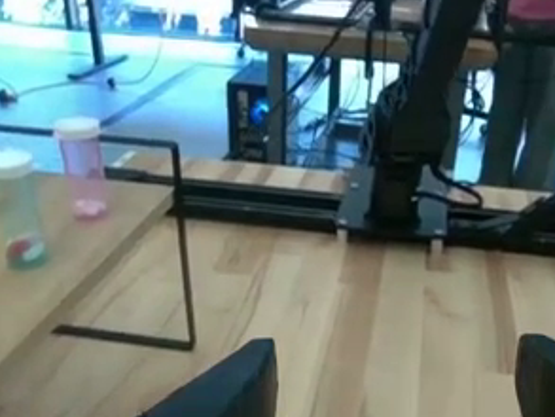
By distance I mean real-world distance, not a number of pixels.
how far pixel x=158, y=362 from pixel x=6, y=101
about 365.6 centimetres
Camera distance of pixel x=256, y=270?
about 64.3 centimetres
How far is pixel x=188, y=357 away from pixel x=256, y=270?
about 15.2 centimetres
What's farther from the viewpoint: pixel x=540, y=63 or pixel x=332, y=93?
pixel x=332, y=93
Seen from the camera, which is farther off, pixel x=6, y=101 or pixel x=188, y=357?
pixel x=6, y=101
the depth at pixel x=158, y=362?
about 50.8 centimetres
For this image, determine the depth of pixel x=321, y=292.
about 60.4 centimetres
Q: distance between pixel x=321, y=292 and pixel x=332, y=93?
about 261.0 centimetres
